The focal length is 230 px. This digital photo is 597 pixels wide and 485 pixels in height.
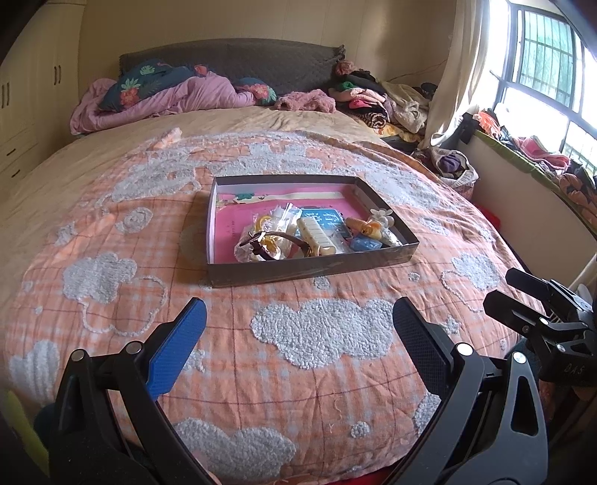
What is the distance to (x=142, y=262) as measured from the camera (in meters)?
0.27

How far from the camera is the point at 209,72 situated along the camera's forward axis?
1377 mm

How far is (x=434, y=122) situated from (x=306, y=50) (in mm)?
1272

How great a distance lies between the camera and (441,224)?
444mm

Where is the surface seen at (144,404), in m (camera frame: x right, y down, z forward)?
(-0.042, 0.045, 0.039)

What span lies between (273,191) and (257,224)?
6.38 inches

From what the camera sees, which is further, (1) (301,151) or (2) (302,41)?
(2) (302,41)

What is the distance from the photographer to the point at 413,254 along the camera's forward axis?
0.35m

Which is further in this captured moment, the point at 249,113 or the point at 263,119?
the point at 249,113

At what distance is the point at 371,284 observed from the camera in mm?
302

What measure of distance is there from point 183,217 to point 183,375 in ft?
0.84

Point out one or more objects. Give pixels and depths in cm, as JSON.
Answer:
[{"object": "cream ridged hair clip", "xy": [320, 235], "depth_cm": 29.9}, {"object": "brown-strapped watch", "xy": [267, 243], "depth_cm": 28.6}, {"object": "shallow dark box", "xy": [313, 267], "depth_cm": 28.2}]

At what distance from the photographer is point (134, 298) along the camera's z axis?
0.22 meters

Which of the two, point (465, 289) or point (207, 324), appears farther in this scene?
point (465, 289)

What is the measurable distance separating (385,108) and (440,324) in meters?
1.76

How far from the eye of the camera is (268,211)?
1.279 feet

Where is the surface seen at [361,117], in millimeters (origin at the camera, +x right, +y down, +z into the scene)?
(480, -913, 1526)

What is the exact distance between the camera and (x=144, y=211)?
35.1 centimetres
